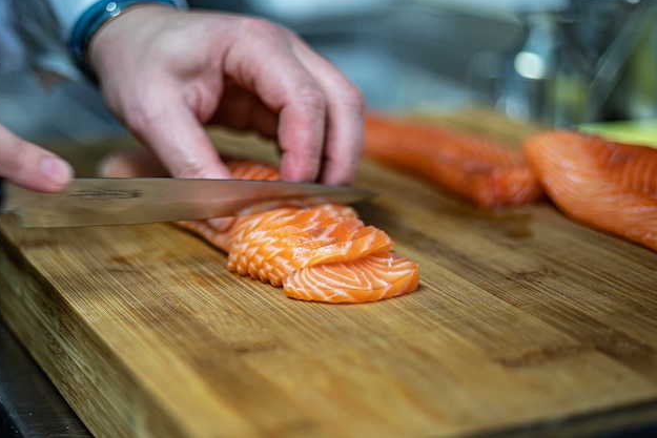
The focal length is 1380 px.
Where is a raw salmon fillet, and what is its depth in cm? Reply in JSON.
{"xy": [304, 246], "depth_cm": 74.8}
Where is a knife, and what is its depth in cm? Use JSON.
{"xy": [144, 199], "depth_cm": 75.7}
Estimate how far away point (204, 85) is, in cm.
83.4
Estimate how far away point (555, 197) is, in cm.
87.7
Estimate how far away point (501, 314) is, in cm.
70.5
